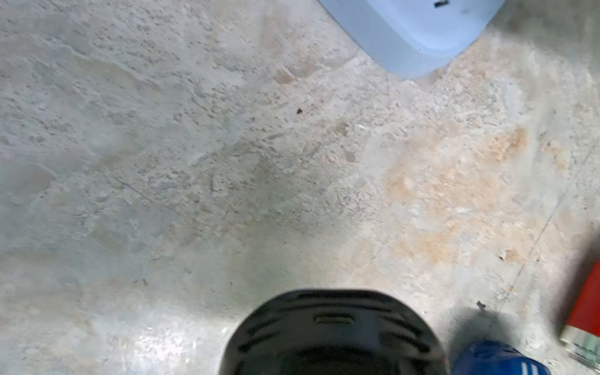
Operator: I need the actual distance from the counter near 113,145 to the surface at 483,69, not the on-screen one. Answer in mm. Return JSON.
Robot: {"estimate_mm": 181}
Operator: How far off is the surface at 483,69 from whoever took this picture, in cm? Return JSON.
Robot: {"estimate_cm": 16.2}
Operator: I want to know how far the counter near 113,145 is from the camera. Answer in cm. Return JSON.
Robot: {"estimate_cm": 13.8}
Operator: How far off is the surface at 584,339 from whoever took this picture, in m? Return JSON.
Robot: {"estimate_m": 0.149}
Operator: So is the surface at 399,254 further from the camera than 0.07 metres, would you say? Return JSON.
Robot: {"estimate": true}
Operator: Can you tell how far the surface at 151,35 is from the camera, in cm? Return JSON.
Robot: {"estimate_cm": 14.1}
